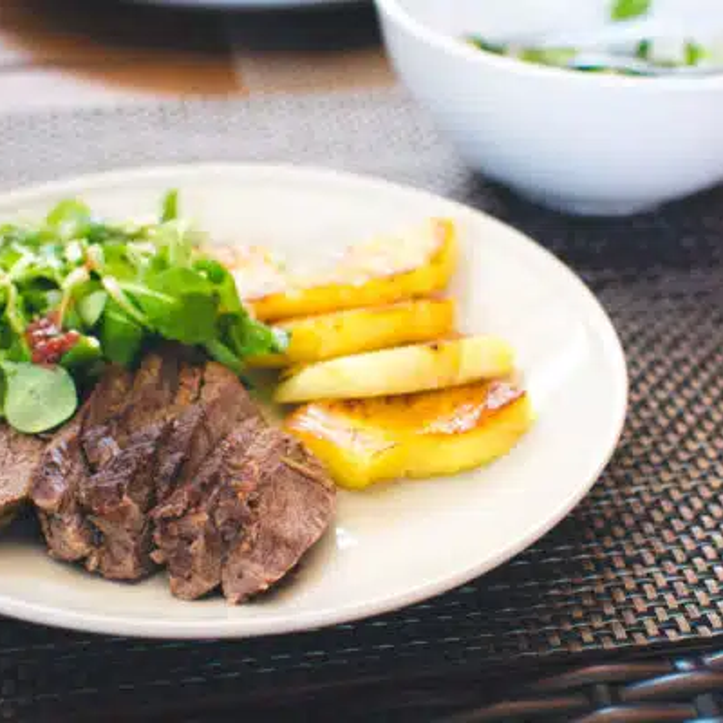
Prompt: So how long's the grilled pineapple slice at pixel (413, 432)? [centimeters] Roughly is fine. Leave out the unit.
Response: 7

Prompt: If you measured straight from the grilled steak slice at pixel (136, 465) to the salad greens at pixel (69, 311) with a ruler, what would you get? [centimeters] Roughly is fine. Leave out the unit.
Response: 8

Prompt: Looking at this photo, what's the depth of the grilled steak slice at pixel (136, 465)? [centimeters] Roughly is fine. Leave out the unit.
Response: 48

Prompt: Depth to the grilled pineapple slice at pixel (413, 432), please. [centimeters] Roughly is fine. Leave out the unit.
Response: 53

